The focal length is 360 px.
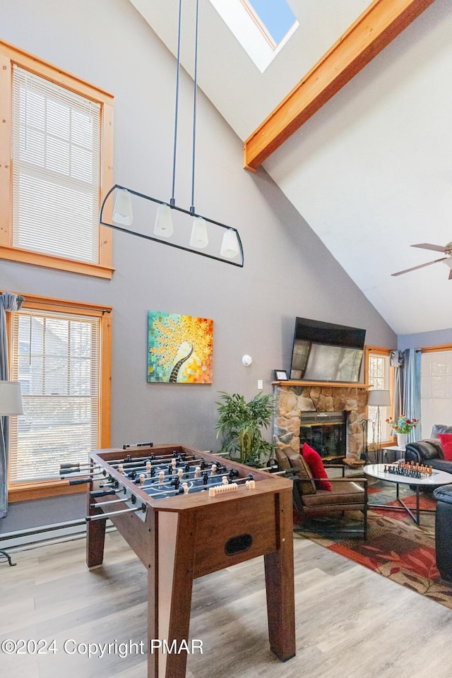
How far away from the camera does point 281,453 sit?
11.9 ft

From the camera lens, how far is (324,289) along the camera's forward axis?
19.0 feet

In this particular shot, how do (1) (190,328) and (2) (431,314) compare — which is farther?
(2) (431,314)

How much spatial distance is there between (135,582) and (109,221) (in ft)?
10.8

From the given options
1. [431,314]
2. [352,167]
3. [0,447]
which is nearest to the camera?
[0,447]

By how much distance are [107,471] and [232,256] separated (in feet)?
5.60

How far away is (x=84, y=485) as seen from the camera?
11.2 ft

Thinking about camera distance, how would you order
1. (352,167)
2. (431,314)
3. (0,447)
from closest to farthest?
1. (0,447)
2. (352,167)
3. (431,314)

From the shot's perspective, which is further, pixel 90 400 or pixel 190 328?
pixel 190 328

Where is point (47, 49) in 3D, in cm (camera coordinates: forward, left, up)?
(357, 178, 288)

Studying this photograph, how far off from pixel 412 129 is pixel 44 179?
391 centimetres

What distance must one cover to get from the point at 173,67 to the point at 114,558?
5321 millimetres

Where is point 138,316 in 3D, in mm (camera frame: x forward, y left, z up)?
(3932, 956, 244)

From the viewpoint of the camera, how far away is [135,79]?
4.09m

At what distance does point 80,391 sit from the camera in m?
3.56

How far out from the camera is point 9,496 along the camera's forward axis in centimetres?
311

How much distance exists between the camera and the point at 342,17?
3.51 meters

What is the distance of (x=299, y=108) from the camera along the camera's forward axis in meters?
4.17

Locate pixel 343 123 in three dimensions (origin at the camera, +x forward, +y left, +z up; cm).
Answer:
(424, -139, 255)

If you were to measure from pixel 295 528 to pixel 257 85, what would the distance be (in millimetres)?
5023

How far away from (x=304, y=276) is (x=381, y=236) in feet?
3.97

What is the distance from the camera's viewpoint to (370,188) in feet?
15.4

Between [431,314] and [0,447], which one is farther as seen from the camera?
[431,314]
